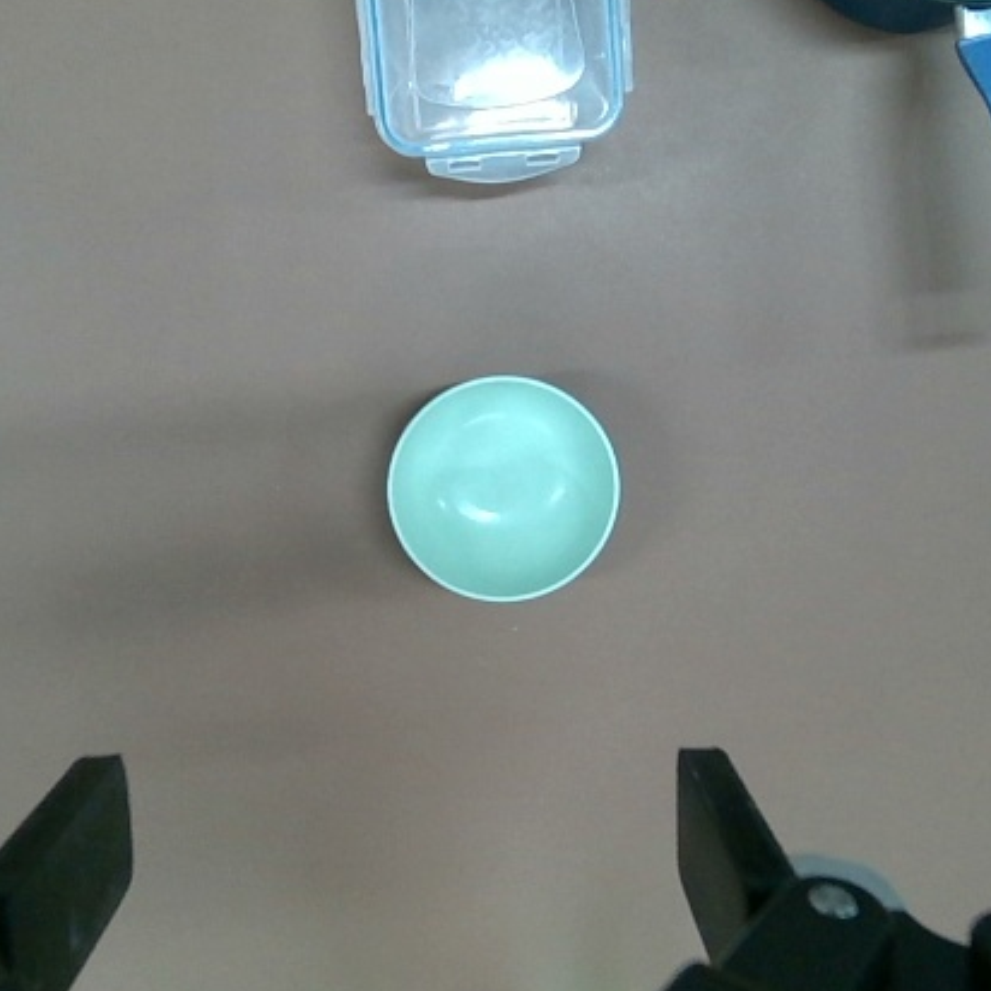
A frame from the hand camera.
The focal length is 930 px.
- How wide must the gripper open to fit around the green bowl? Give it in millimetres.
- 140 millimeters
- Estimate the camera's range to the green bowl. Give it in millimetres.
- 593 millimeters
